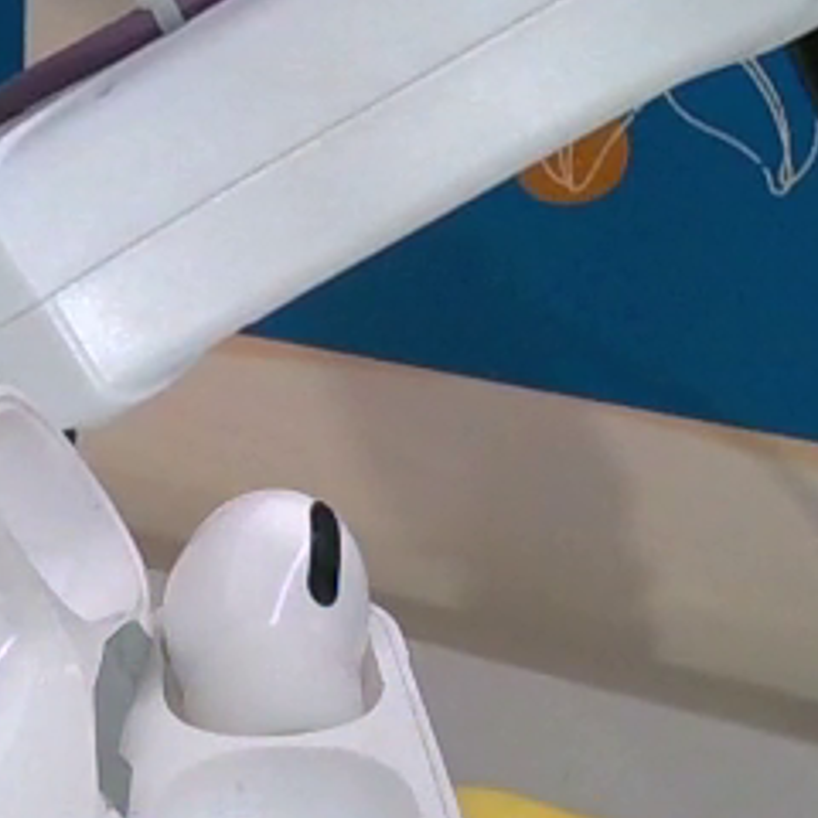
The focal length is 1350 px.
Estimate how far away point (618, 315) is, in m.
0.707
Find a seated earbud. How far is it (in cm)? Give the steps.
Position in the image: (260, 611)
Opposite edges: (161, 611), (369, 611)
Size in the image = 369 − 161 = 208 px
Real size ≈ 1.4 cm
Depth = focal length × real size / size in the image = 1350 × 1.4 / 208 = 9.1 cm
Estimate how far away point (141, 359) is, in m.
0.245
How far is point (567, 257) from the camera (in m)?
0.712
